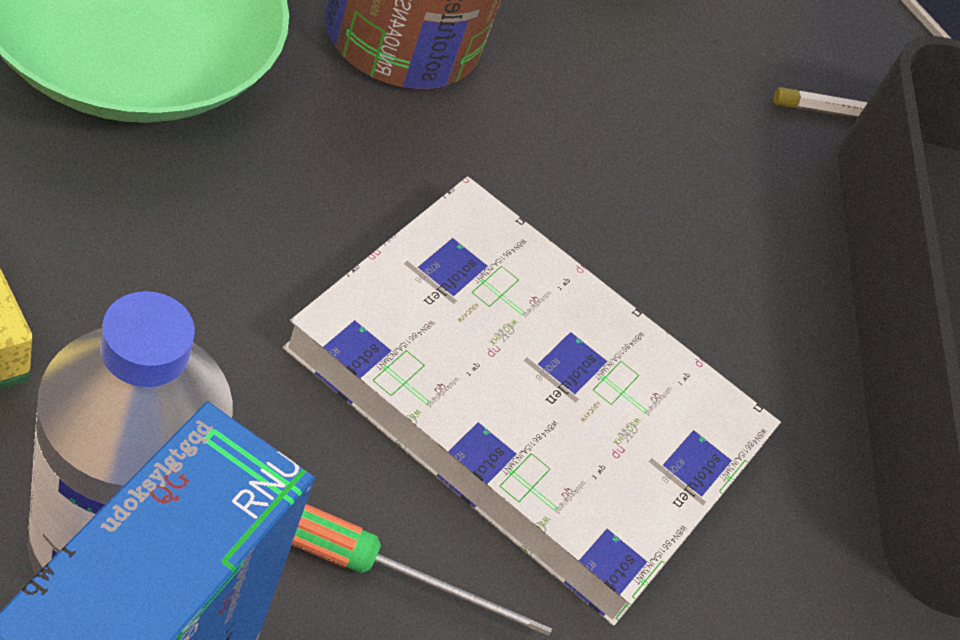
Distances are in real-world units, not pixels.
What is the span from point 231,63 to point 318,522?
10.47 inches

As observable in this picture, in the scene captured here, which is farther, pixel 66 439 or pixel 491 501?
pixel 491 501

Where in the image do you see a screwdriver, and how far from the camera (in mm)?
[363,553], 643 mm

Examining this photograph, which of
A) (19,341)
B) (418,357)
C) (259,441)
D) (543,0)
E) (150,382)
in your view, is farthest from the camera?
(543,0)

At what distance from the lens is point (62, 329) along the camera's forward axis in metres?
0.69

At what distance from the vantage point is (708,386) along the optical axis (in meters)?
0.74

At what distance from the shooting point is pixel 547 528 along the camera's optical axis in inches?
26.23

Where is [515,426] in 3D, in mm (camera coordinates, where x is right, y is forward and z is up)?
(16, 693, -48)

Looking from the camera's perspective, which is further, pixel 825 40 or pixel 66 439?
pixel 825 40

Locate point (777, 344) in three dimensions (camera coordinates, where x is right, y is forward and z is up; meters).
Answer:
(0.152, 0.793, -0.013)

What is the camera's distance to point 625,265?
0.80 m

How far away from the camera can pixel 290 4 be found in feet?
2.77

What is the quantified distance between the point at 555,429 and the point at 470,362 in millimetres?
49

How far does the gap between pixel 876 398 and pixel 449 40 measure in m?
0.28

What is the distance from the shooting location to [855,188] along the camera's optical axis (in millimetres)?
855

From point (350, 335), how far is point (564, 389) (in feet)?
0.33

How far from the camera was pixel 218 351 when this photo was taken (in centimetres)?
70.2

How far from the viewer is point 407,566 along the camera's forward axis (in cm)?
65.1
